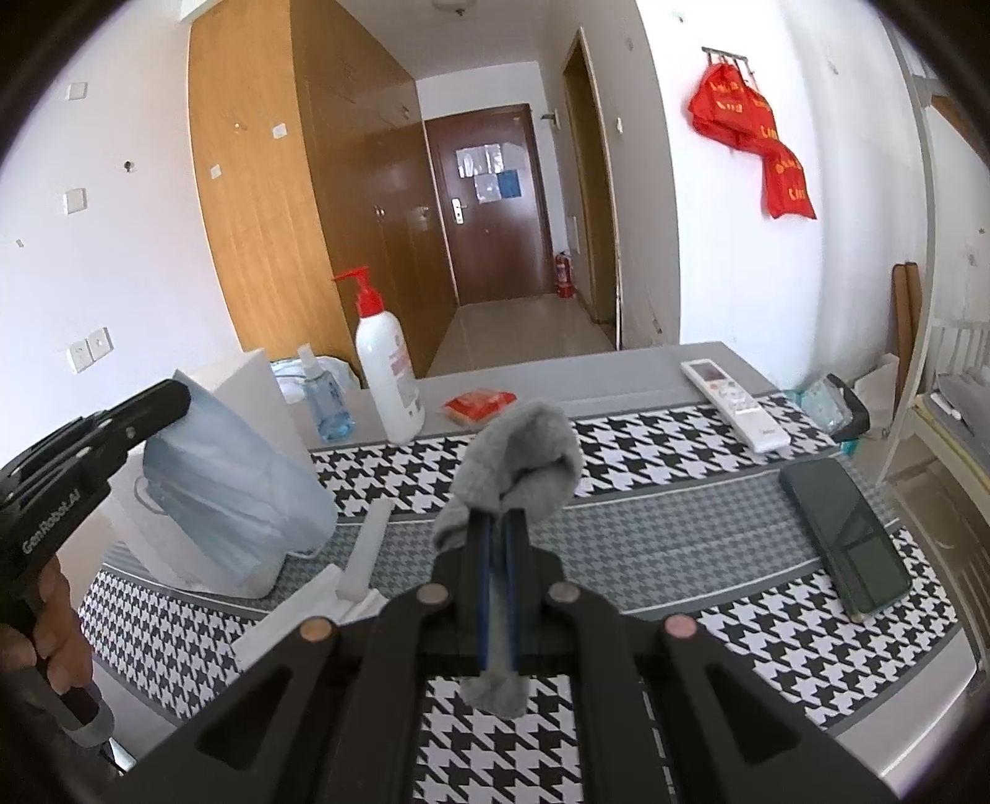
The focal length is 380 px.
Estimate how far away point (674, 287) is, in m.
1.22
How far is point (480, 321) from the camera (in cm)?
323.0
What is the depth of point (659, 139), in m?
0.95
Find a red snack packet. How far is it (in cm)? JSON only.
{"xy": [472, 409], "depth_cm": 42.1}
